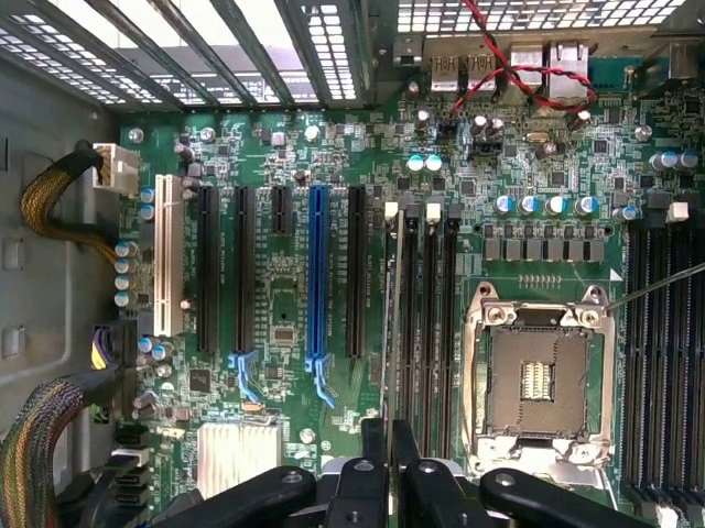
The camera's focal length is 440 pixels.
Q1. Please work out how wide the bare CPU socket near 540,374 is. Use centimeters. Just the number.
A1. 4.8

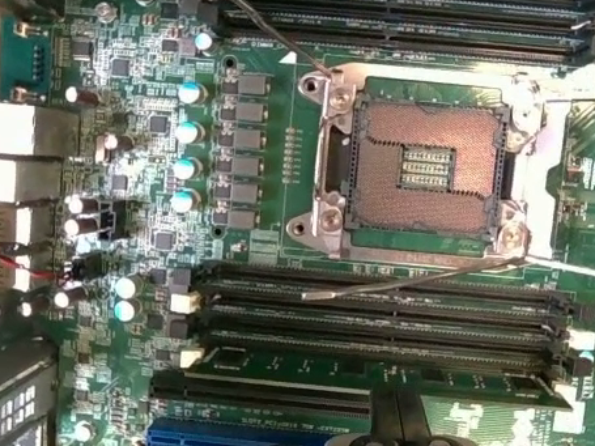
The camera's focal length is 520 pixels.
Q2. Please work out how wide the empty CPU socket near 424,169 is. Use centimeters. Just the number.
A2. 5.8

